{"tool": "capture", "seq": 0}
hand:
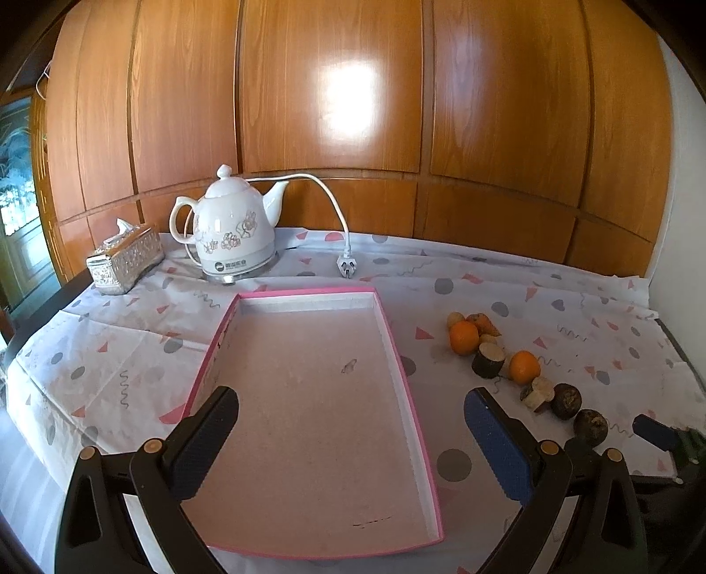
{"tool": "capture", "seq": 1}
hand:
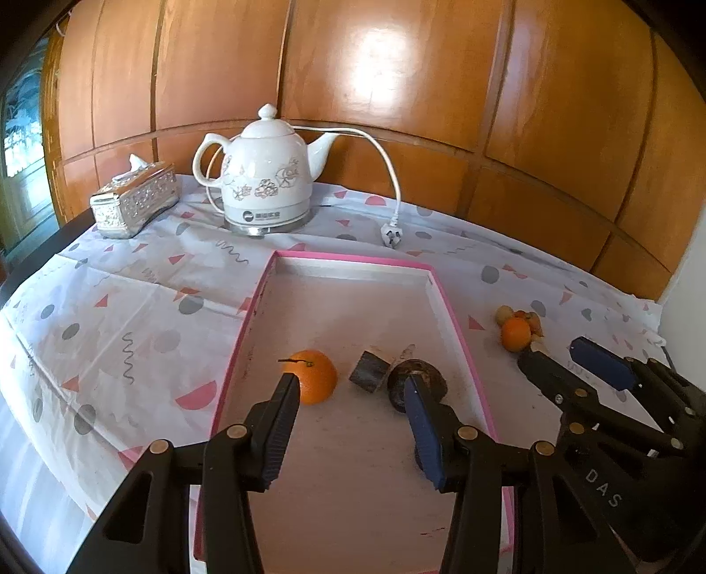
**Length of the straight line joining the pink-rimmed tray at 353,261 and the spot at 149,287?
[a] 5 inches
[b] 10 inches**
[b] 10 inches

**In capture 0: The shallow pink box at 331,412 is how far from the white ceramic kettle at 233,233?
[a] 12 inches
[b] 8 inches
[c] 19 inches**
[a] 12 inches

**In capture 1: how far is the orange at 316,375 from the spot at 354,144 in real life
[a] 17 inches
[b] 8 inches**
[a] 17 inches

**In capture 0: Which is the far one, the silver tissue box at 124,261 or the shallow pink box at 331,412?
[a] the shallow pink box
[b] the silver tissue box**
[b] the silver tissue box

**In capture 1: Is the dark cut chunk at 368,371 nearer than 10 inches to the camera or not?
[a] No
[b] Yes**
[b] Yes

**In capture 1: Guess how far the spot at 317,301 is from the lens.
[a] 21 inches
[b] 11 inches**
[b] 11 inches

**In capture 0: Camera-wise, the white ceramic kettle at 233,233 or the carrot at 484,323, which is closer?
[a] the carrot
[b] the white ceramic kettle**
[a] the carrot

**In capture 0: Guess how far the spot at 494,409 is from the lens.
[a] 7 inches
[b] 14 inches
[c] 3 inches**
[c] 3 inches

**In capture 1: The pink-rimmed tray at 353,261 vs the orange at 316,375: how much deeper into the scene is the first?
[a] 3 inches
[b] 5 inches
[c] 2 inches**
[b] 5 inches

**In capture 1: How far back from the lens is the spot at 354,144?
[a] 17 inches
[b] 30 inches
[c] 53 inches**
[a] 17 inches

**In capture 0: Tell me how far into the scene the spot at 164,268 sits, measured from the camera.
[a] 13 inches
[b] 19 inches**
[b] 19 inches

